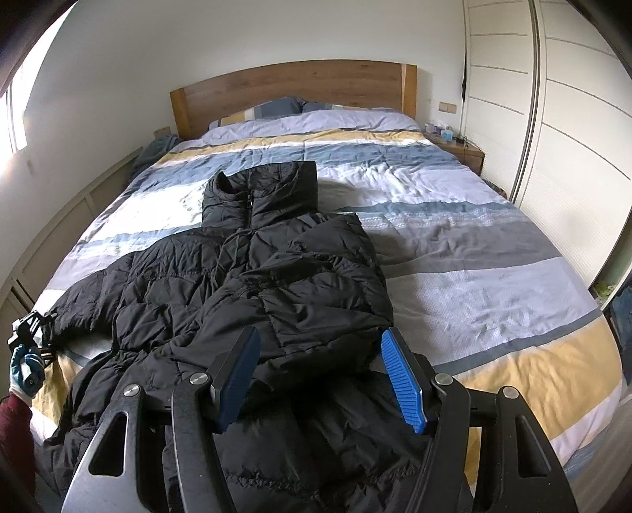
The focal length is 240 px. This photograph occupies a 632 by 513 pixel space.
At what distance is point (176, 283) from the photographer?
0.40 metres

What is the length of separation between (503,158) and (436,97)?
73.9cm

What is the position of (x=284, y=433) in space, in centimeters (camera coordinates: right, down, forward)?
(-3.6, 16.2, 19.9)

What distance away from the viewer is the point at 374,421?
215 mm

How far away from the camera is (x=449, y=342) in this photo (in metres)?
0.32

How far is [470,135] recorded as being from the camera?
1.52 metres

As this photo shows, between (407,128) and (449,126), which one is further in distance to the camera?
(449,126)

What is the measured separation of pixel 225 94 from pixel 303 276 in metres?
1.75

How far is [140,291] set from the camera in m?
0.37

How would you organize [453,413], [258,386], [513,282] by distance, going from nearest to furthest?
[453,413], [258,386], [513,282]

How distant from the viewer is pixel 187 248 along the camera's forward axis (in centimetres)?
44.5

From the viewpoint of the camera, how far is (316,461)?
186mm

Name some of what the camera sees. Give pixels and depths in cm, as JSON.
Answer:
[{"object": "nightstand", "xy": [462, 150], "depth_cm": 139.7}, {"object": "wooden headboard", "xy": [292, 87], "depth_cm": 136.0}, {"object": "black puffer jacket", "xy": [253, 276], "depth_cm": 31.6}, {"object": "striped duvet", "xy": [474, 253], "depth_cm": 45.2}]

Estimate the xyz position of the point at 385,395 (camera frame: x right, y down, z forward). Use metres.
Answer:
(0.074, 0.146, 0.246)

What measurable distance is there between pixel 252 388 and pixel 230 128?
157.0 centimetres

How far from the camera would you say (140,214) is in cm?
69.5

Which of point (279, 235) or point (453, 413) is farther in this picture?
point (279, 235)

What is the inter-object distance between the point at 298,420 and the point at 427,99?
2142 millimetres
